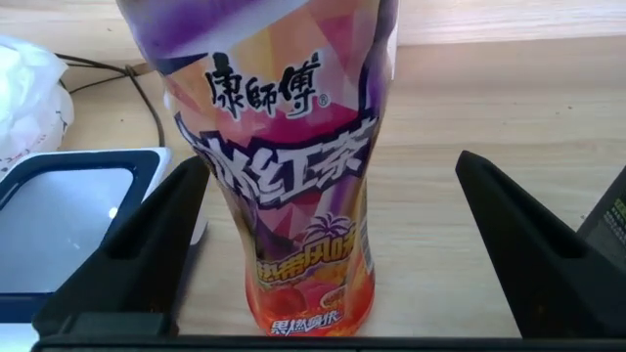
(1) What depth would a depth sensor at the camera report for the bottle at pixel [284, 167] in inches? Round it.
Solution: Roughly 3 inches
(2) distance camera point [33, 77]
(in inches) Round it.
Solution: Roughly 12 inches
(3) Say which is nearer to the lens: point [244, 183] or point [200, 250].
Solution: Point [244, 183]
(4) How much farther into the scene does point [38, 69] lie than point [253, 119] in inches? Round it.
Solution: Roughly 10 inches
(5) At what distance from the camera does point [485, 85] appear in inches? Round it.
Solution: Roughly 13 inches
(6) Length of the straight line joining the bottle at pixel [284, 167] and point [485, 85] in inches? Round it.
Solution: Roughly 13 inches
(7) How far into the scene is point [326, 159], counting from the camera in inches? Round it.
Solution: Roughly 3 inches
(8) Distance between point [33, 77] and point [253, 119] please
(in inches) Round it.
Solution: Roughly 14 inches
